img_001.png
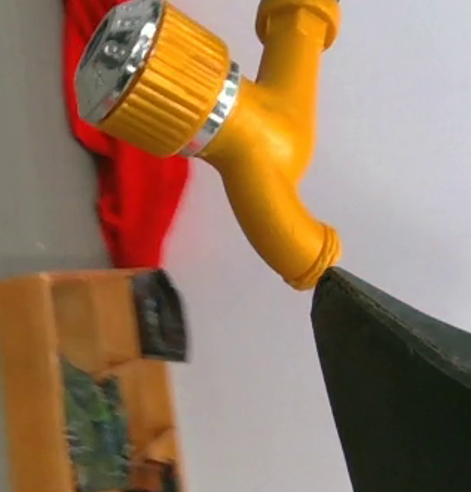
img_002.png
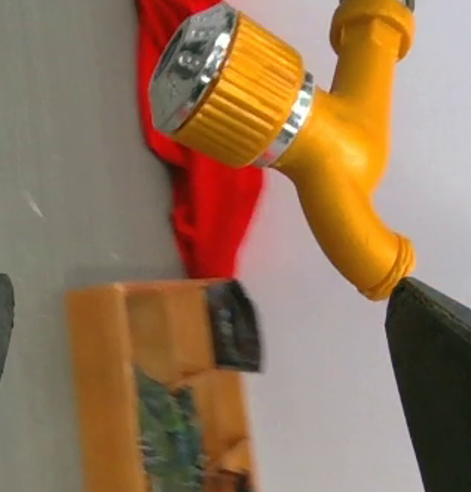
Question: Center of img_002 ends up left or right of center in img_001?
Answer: left

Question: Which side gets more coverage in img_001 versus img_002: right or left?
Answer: right

